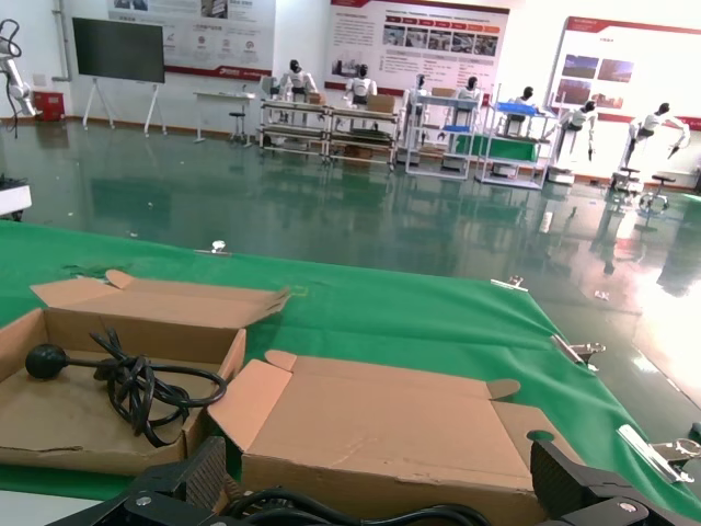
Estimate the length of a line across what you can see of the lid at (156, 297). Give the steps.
Real size ≈ 31.5 cm
Endpoints: (40, 284), (278, 312)
Apparent size = √((278 − 40)² + (312 − 284)²) = 240 px
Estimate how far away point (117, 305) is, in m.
0.567
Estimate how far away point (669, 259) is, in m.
4.281
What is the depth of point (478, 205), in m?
5.303
